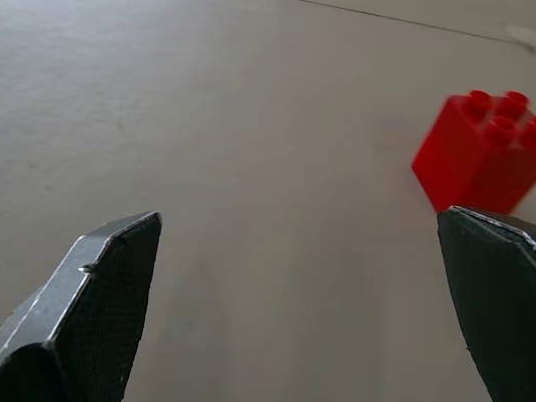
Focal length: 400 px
### Looking at the picture, what's the actual width of the red cube? I need it in millimeters. Just the number.
54

### How far from the camera would you say the red cube is? I need it in millimeters. Just the number.
137

